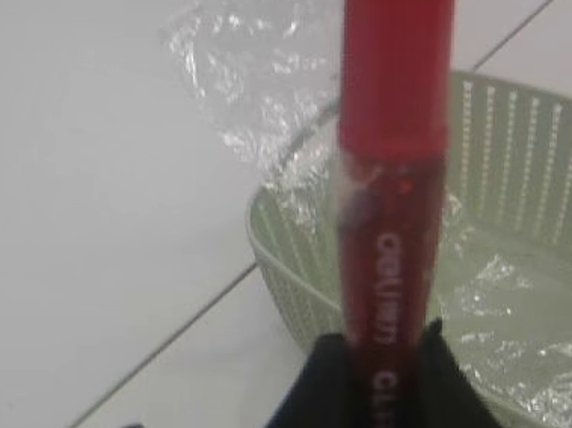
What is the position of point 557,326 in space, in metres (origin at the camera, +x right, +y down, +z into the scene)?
(0.126, 0.052, 0.336)

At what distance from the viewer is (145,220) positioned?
1.427 ft

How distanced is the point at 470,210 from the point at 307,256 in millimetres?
115

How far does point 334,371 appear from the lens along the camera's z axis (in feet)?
0.341

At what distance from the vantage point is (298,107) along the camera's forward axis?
1.021 ft

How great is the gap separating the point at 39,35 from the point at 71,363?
0.326 m

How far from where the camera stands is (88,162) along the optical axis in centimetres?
48.0

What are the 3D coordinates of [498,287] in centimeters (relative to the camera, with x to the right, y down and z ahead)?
(10.4, 3.6, 35.5)

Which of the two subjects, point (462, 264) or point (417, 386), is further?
point (462, 264)

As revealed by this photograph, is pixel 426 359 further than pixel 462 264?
No

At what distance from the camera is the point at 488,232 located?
37.8 centimetres

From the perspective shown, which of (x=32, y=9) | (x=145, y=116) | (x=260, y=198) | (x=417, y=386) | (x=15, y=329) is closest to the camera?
(x=417, y=386)

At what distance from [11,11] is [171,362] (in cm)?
39.7

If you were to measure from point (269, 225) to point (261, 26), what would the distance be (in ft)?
0.260

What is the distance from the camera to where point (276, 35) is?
11.76 inches

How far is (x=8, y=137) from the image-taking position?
0.509 metres

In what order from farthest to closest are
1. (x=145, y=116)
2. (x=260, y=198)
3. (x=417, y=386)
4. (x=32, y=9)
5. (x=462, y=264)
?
(x=32, y=9)
(x=145, y=116)
(x=462, y=264)
(x=260, y=198)
(x=417, y=386)

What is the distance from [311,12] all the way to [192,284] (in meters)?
0.163

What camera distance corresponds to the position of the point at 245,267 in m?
0.398

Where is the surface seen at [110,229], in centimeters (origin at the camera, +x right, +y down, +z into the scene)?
(-9.8, 0.9, 43.3)

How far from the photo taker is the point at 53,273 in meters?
0.415

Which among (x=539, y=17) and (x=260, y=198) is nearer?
(x=260, y=198)

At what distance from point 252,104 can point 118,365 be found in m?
0.146
